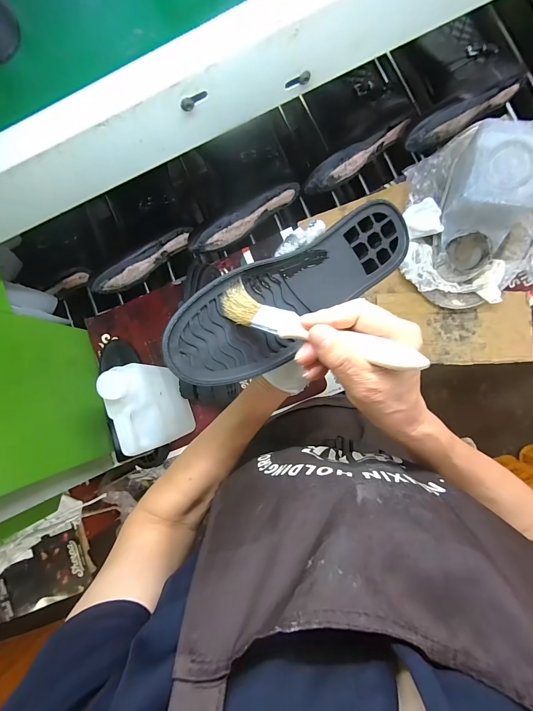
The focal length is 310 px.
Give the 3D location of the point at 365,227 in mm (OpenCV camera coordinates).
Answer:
(96, -124, 300)

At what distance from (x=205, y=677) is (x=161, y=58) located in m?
0.463

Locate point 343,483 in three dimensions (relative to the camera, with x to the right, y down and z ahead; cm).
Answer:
(5.3, 8.9, 21.6)

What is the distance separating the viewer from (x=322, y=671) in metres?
0.146

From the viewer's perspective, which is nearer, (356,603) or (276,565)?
(356,603)

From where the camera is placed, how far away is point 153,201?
24.93 inches

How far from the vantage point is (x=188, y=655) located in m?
0.152

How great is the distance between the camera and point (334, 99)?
2.189 feet

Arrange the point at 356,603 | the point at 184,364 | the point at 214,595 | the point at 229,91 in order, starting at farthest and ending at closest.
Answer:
the point at 229,91
the point at 184,364
the point at 214,595
the point at 356,603

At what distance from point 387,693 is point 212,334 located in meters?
0.225

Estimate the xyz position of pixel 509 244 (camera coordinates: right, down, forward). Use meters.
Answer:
(0.424, -0.194, 0.541)

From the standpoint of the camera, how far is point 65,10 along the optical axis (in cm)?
33.7

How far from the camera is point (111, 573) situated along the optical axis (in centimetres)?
25.4

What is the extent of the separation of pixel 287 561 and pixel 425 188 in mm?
634

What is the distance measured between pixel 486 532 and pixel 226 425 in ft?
0.760

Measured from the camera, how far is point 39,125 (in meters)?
0.304

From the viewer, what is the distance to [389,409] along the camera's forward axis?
0.219 m

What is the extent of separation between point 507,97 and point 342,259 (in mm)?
654

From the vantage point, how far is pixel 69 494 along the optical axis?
1.002 meters

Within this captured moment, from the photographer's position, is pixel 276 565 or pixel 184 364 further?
pixel 184 364

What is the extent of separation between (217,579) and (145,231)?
65.8 cm

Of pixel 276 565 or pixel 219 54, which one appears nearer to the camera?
pixel 276 565

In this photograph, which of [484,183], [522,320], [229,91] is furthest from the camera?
[522,320]
